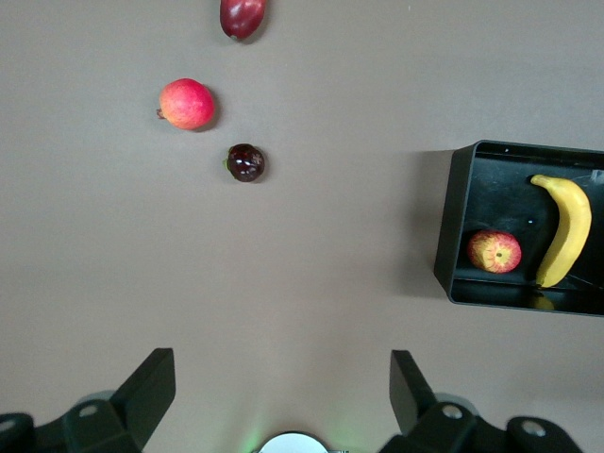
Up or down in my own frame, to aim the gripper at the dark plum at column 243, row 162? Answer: Up.
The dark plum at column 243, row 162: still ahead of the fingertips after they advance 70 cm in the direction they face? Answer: No.
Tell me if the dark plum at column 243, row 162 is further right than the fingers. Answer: No.
